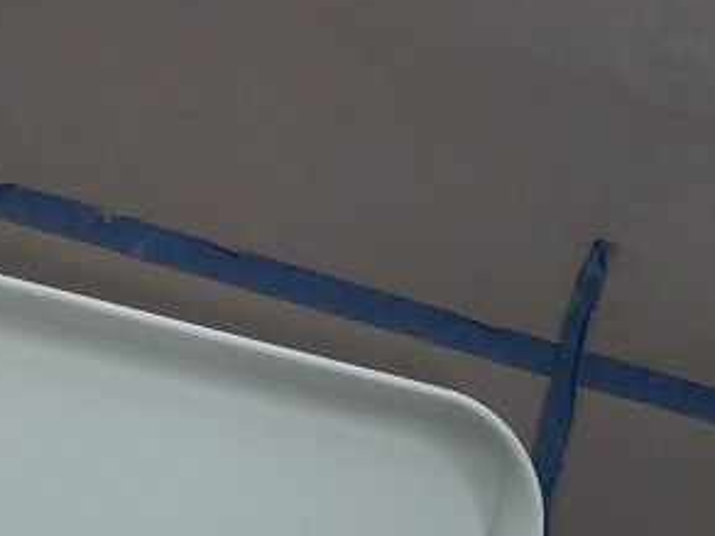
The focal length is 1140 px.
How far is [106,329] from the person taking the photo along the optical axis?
0.29 meters

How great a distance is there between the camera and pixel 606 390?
32.8 cm

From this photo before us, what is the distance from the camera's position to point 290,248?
308 mm

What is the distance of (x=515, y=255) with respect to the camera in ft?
1.06

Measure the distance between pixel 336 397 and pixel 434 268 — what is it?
0.05 meters

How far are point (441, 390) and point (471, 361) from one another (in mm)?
19

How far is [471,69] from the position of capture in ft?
1.07

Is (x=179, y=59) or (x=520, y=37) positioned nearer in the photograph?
(x=179, y=59)

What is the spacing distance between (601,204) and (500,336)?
5.0cm

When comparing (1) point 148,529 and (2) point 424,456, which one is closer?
(1) point 148,529

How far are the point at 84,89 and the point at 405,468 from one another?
133 mm

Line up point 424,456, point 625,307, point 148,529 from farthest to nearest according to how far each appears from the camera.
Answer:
1. point 625,307
2. point 424,456
3. point 148,529

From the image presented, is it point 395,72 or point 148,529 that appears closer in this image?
point 148,529

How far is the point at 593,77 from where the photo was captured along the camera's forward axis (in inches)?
13.26

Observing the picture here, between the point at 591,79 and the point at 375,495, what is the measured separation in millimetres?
136

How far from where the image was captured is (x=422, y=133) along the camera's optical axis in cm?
32.1

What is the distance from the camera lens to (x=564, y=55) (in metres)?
0.34

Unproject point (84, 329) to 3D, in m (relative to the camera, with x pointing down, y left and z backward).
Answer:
(0.016, 0.070, -0.289)

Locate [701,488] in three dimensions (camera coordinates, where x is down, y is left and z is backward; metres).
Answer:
(0.063, -0.098, -0.332)

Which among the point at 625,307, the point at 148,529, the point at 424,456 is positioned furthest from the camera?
the point at 625,307

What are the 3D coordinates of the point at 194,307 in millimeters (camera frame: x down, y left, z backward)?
(10, 43, -300)

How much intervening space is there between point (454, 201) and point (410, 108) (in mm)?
29

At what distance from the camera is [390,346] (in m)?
0.31
